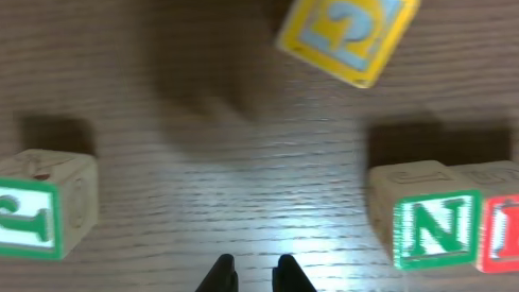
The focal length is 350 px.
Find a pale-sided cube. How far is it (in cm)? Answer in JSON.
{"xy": [32, 192], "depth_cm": 11.5}
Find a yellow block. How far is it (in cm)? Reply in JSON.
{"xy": [355, 6], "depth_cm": 9.7}
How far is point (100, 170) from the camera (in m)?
0.14
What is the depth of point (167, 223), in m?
0.15
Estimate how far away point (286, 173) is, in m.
0.14
